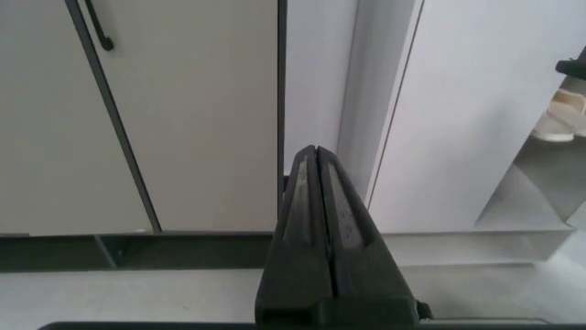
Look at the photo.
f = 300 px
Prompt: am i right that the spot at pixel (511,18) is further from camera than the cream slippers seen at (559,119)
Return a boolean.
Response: false

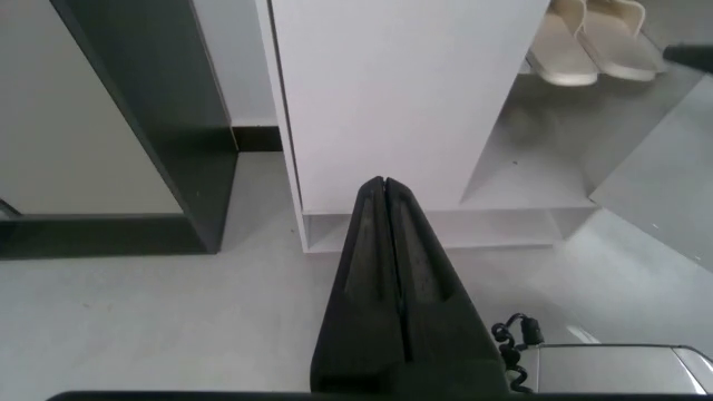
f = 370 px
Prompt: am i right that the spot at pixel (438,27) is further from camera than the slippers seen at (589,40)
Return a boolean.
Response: false

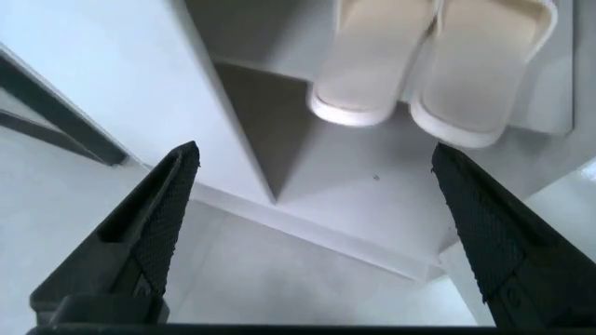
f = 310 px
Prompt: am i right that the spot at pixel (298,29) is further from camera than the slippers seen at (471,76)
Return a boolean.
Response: true

